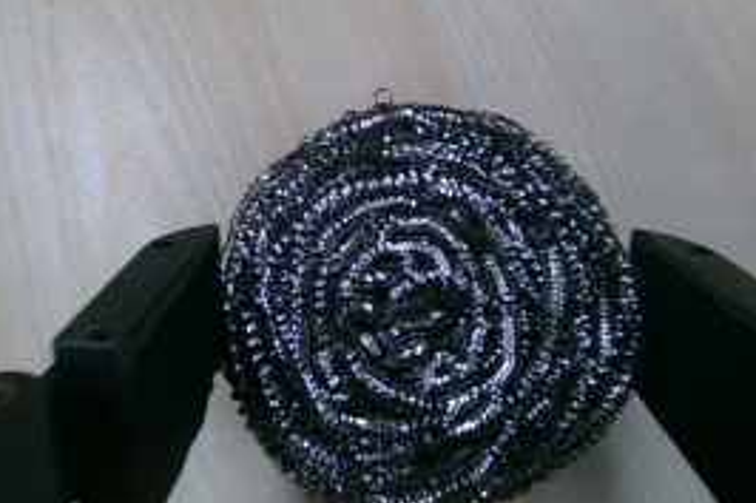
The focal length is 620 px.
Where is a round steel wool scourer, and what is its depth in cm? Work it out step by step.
Location: (433, 314)
Opposite edges: (327, 129), (518, 494)
Apparent size = √((518 - 327)² + (494 - 129)²) = 412 px
Physical size ≈ 5.5 cm
Distance = focal length · physical size / apparent size = 620 · 5.5 / 412 = 8.3 cm
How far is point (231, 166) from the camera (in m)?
0.12
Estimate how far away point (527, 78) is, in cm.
12.1
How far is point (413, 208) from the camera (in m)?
0.08
